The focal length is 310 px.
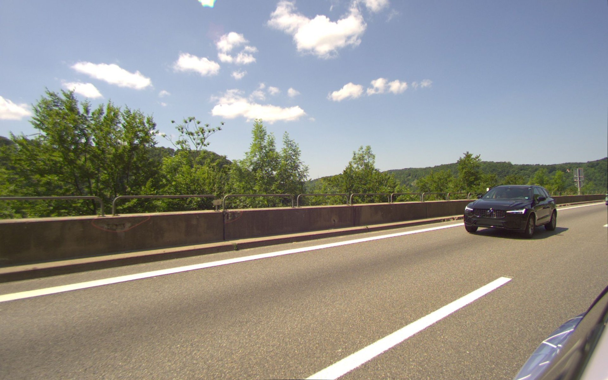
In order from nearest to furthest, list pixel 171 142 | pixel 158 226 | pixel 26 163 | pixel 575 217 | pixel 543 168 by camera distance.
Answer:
pixel 158 226, pixel 26 163, pixel 575 217, pixel 171 142, pixel 543 168

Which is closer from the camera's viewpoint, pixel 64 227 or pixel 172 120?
pixel 64 227

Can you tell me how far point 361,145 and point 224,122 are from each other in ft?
54.1

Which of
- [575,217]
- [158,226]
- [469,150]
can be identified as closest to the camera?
[158,226]

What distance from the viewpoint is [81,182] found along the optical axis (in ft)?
45.1

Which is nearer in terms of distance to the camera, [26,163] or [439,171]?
[26,163]

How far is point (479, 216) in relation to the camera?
1026 cm

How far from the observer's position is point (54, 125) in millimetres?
10613

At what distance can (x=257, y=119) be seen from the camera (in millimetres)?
16416

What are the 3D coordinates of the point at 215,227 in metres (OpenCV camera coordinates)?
(-2.09, 0.98, 7.79)

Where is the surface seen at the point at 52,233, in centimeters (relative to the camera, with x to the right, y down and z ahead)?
(-450, 83, 572)

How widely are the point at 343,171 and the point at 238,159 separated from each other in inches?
365

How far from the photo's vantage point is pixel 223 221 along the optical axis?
25.9 feet

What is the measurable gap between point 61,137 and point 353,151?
2709 centimetres

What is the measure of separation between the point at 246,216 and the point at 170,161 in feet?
37.5

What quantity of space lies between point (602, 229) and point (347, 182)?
13.3 meters

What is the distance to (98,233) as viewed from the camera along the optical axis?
6202mm

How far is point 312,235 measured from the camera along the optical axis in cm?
898

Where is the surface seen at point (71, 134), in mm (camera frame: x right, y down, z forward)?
(-8350, -1840, 11470)

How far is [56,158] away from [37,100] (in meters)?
1.95

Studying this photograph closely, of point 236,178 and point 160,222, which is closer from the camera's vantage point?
point 160,222

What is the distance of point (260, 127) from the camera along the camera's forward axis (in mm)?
16370

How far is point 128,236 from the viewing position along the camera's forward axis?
6545mm
